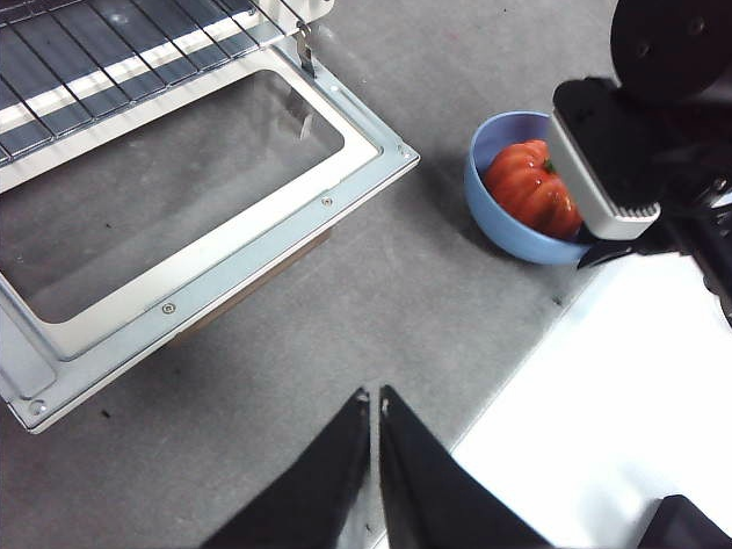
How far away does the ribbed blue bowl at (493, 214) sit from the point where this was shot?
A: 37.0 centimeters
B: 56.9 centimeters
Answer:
A
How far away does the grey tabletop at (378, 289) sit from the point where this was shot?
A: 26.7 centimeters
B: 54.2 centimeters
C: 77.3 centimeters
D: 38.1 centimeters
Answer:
D
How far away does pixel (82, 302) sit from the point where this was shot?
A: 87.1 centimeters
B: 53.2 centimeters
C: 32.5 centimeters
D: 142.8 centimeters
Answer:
C
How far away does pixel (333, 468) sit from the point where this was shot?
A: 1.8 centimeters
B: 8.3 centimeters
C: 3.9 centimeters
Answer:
B
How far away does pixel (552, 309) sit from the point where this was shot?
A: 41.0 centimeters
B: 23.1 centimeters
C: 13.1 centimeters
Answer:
A
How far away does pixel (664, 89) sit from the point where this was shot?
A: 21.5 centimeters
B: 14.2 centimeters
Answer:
A
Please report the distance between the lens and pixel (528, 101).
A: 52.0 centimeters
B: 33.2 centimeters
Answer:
A
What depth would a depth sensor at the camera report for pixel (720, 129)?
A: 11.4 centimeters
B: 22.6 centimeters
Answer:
B
